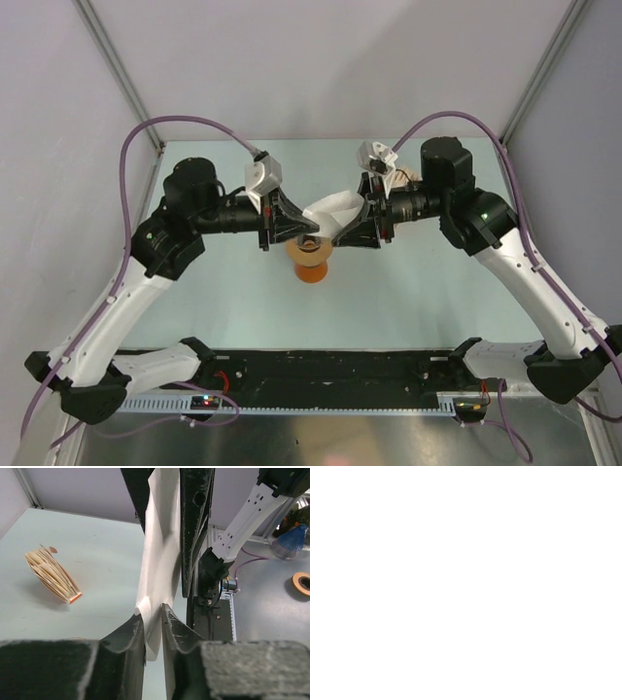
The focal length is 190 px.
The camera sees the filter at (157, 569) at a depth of 14.2 cm.
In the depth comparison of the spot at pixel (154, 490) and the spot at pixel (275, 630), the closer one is the spot at pixel (154, 490).
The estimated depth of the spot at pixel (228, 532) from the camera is 48.0 cm.
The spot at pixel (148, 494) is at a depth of 14.3 cm.
